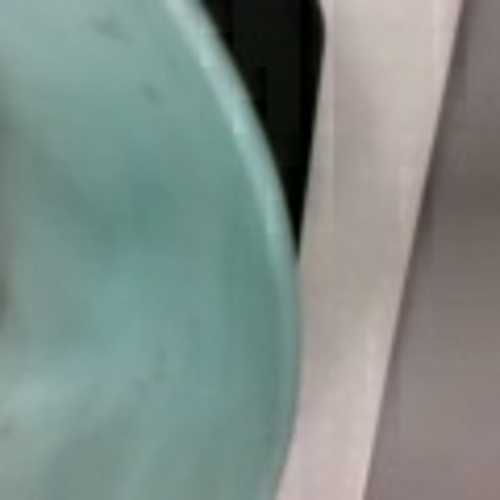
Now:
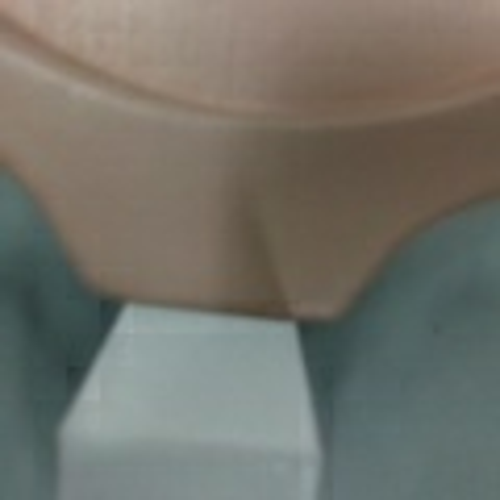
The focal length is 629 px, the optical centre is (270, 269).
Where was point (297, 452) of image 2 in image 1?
out of view
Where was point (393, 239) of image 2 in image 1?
out of view
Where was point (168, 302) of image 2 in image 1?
out of view
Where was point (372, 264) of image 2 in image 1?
out of view
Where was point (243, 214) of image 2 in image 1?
out of view
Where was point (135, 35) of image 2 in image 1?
out of view
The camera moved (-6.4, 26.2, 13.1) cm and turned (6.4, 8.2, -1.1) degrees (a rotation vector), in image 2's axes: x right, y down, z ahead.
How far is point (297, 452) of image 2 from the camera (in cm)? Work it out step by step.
In image 1: out of view, so can't triangulate
Estimated depth ≈ 4.7 cm
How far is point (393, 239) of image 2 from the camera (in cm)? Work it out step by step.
In image 1: out of view, so can't triangulate
Estimated depth ≈ 6.8 cm
